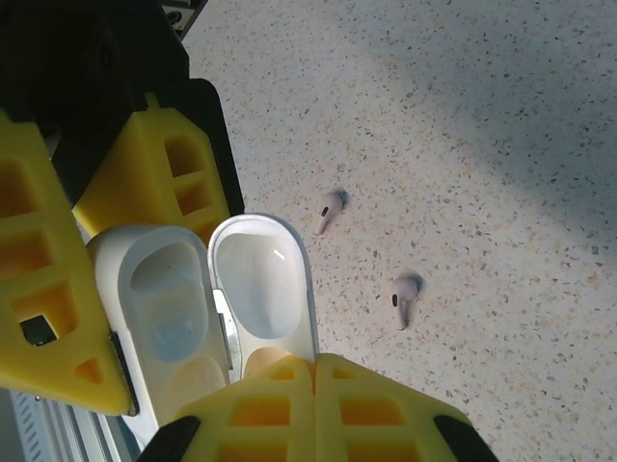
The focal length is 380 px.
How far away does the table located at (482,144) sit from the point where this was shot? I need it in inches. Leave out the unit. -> 9.5
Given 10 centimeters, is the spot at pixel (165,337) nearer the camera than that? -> Yes.
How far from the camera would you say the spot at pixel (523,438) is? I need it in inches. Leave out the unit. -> 7.9
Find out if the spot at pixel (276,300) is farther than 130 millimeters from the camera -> No.
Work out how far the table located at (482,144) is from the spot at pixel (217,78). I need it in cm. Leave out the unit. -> 26.5
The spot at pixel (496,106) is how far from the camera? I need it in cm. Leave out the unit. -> 24.2
